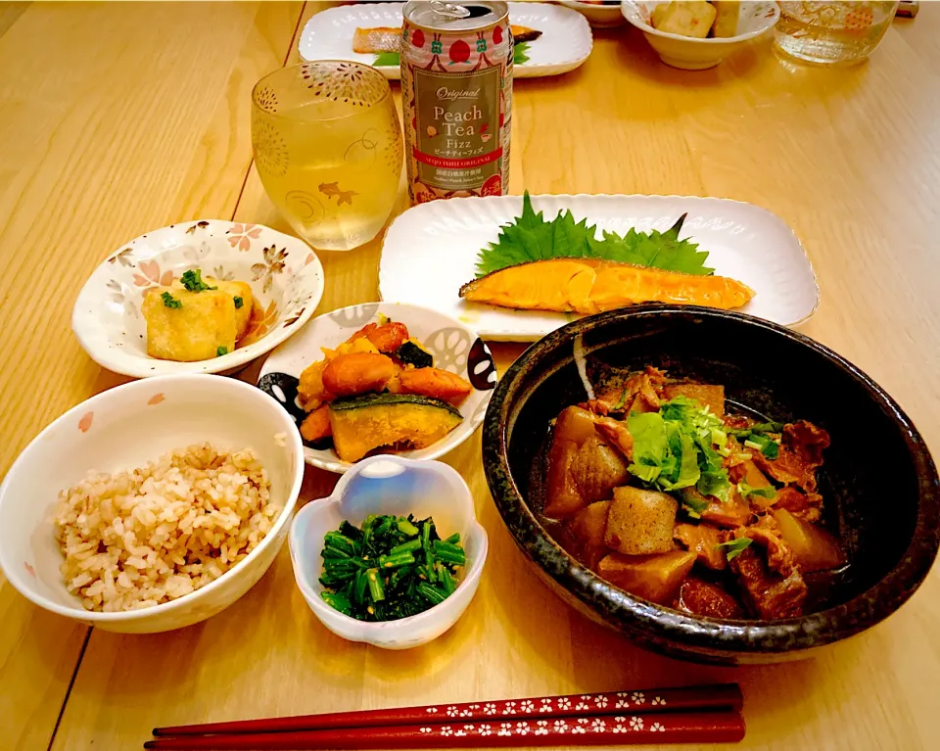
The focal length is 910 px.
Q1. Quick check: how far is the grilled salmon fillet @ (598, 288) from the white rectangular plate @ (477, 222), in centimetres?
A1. 9.1 cm.

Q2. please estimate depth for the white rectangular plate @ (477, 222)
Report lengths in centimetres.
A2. 53.0 cm.

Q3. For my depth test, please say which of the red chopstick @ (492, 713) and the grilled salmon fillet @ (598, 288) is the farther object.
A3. The grilled salmon fillet.

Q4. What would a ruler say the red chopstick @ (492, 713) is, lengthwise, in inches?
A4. 8.6 in.

